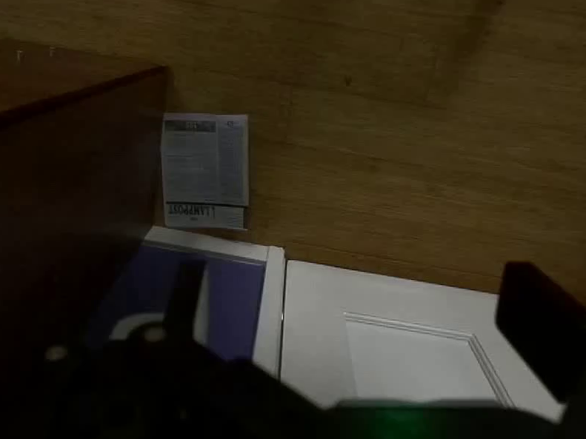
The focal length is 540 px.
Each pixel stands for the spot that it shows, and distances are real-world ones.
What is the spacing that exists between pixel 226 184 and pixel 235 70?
0.274 m

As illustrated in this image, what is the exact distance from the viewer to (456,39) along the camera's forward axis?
1.204 meters

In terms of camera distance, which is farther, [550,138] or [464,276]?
[464,276]

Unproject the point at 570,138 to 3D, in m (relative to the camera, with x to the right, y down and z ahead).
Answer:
(0.621, -0.181, 1.279)

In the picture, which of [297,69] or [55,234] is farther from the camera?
[297,69]

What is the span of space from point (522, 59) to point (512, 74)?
0.115ft

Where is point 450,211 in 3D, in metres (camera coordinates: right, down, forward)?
(0.378, -0.019, 1.346)

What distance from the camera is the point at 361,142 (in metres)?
1.291

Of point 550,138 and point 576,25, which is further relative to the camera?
point 550,138

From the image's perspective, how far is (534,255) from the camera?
1.382 metres

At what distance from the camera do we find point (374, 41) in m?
1.208

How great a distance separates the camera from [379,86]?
1243 mm

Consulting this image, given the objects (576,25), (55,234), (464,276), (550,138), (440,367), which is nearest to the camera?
(55,234)

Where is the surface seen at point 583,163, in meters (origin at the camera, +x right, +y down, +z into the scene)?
(0.658, -0.128, 1.298)

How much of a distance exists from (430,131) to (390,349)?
509mm

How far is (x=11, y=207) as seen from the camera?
594mm

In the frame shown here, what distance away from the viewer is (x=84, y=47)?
4.007ft

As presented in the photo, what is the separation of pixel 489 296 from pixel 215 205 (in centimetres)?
71.8

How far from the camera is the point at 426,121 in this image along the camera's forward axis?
1271 millimetres

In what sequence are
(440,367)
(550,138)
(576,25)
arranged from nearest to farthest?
1. (440,367)
2. (576,25)
3. (550,138)

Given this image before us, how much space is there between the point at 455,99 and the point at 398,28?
0.672 ft

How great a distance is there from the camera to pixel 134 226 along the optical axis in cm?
119.1

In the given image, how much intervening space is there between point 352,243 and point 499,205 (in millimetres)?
358
